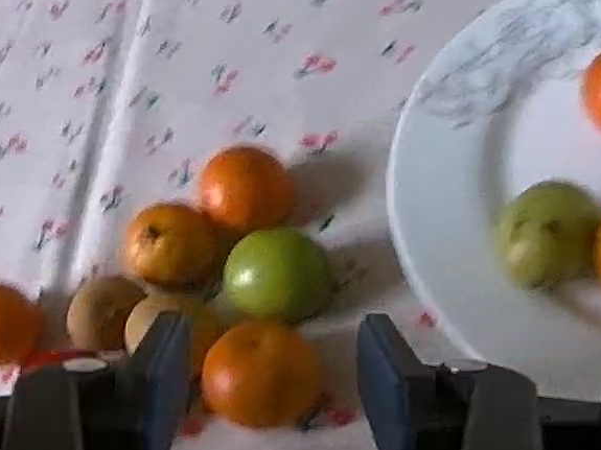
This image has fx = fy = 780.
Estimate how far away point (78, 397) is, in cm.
8.8
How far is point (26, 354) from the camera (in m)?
0.267
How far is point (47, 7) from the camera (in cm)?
45.6
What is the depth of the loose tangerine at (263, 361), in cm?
22.7
